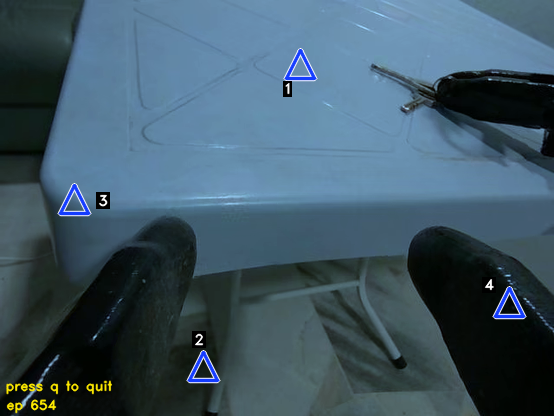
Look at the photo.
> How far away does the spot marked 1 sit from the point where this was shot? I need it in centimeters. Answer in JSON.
{"answer_cm": 27.2}
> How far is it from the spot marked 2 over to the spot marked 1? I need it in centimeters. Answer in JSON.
{"answer_cm": 77.9}
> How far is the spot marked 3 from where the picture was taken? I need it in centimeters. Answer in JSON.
{"answer_cm": 11.6}
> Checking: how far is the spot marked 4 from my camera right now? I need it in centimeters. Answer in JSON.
{"answer_cm": 6.5}
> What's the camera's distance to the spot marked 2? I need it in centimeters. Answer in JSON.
{"answer_cm": 84.4}
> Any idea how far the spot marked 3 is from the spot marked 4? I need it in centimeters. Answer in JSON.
{"answer_cm": 12.4}
